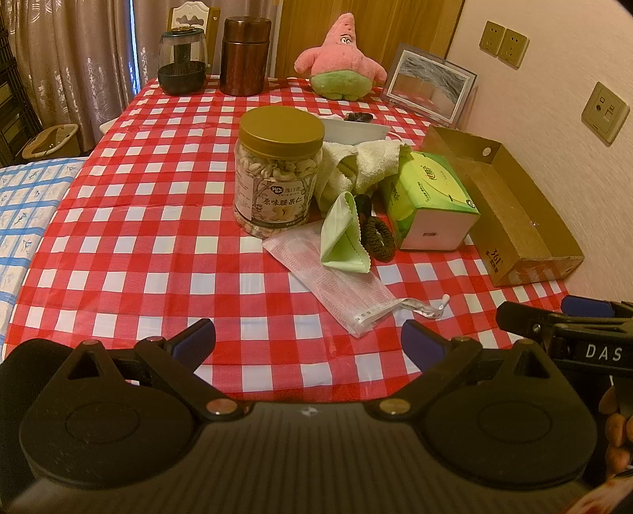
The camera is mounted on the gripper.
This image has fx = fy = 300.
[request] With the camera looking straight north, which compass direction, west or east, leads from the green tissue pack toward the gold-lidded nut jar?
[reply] west
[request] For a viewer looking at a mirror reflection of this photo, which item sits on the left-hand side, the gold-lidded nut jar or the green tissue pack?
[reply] the green tissue pack
